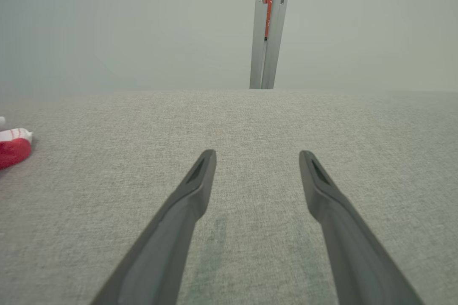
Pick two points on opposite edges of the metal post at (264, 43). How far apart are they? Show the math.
True span ≈ 7.6 cm
Endpoints: (252, 43), (279, 45)
Span in the image = √((279 - 252)² + (45 - 43)²) = 27 px
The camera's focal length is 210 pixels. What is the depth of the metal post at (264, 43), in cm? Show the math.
Depth = focal length · true span / span in the image = 210 · 7.6 / 27 = 59.1 cm
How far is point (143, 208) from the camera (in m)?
0.131
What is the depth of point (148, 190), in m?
0.142
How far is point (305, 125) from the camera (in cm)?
22.6
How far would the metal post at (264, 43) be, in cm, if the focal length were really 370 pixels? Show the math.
Depth = focal length · true span / span in the image = 370 · 7.6 / 27 = 104.1 cm
